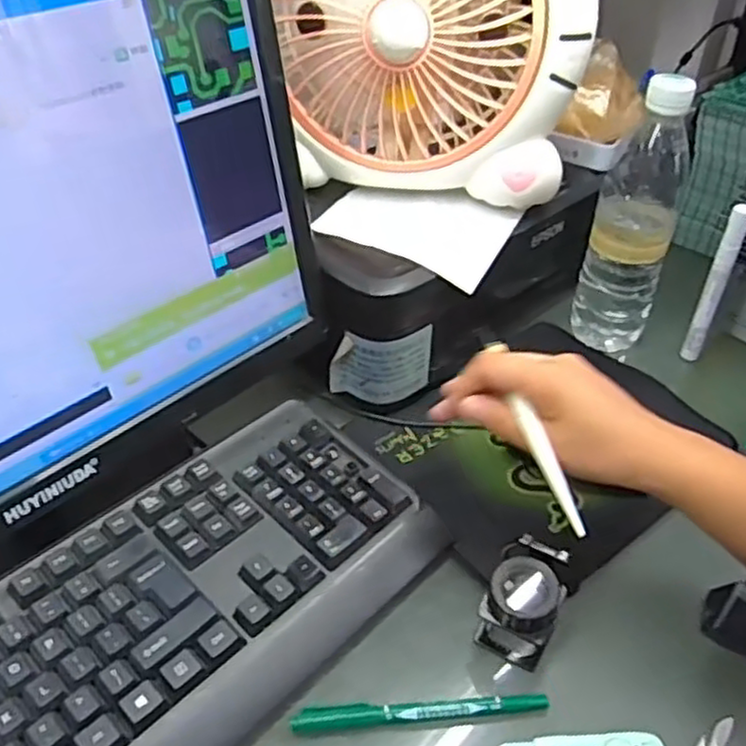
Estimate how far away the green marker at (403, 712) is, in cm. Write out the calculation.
Edge pixels: (289, 722), (548, 700)
Actual size across the line of sight ≈ 14.1 cm
Apparent size = sqrt((548 - 289)^2 + (722 - 700)^2) = 260 px
Focal length ≈ 720 px
Distance from the camera = focal length * actual size / apparent size = 720 * 14.1 / 260 = 39.0 cm
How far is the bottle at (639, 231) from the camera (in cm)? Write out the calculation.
Edge pixels: (673, 73), (604, 352)
Actual size across the line of sight ≈ 23.7 cm
Apparent size = sqrt((673 - 604)^2 + (352 - 73)^2) = 287 px
Distance from the camera = focal length * actual size / apparent size = 720 * 23.7 / 287 = 59.5 cm
